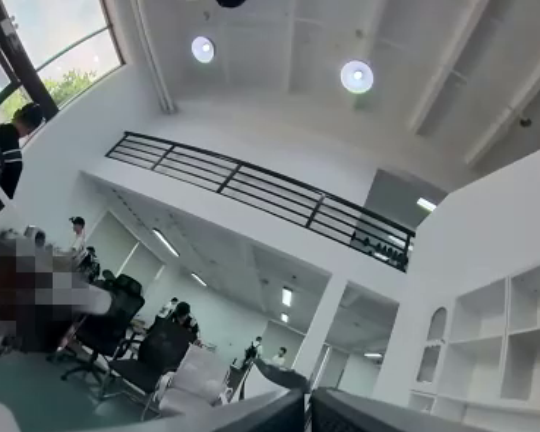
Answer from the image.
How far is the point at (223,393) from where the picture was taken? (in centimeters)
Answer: 165.7 cm
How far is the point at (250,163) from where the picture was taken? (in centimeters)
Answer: 400.3 cm
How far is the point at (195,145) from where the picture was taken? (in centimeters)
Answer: 460.1 cm
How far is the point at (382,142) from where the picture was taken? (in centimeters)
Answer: 450.1 cm
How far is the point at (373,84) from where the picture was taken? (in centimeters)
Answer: 434.4 cm
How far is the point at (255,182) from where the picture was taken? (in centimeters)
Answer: 382.7 cm
